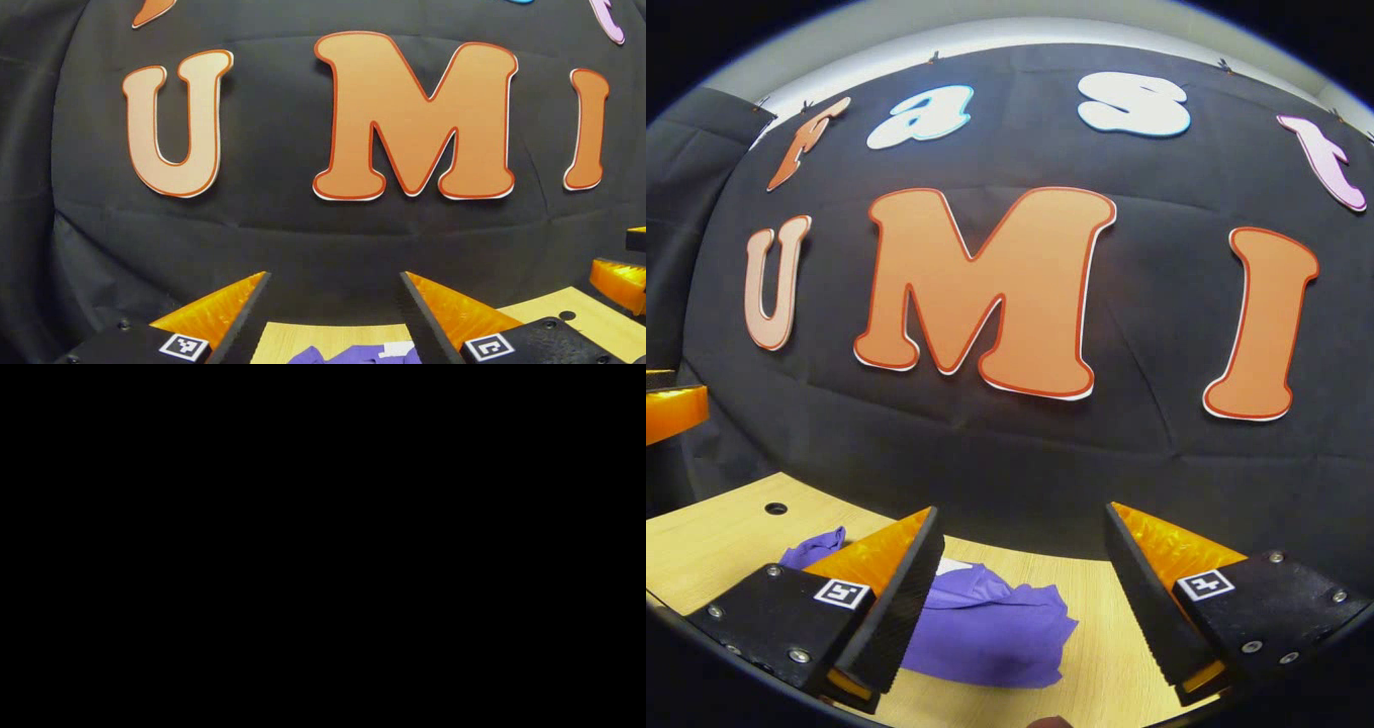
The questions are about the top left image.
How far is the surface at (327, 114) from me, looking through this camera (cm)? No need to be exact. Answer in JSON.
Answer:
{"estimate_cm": 45}
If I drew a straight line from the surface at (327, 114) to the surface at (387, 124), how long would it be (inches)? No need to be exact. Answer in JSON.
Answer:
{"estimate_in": 4}
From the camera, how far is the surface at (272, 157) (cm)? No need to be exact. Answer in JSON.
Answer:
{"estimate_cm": 47}
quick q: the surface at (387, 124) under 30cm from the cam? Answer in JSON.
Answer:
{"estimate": false}
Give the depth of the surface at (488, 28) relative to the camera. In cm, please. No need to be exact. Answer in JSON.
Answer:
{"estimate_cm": 38}
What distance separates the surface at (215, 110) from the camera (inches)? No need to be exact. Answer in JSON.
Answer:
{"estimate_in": 18}
